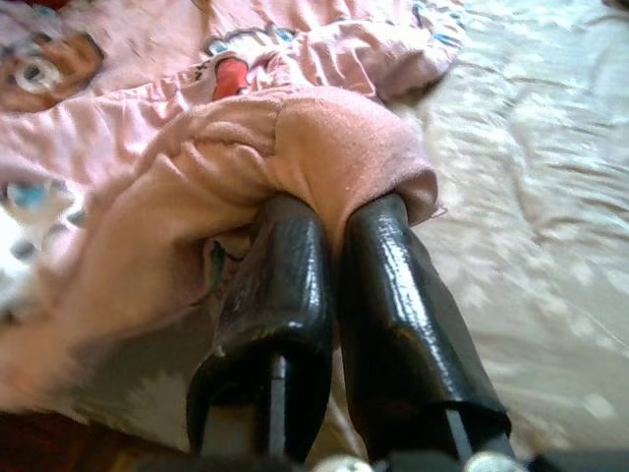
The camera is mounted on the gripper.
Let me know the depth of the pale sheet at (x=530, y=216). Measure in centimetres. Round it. approximately 47 cm
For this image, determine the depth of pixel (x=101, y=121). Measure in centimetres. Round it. approximately 47 cm
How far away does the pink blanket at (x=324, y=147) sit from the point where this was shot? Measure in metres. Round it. approximately 0.08 m
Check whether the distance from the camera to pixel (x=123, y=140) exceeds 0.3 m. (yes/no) yes
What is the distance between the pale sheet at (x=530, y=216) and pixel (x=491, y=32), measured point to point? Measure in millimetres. approximately 451 mm
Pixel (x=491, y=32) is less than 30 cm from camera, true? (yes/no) no
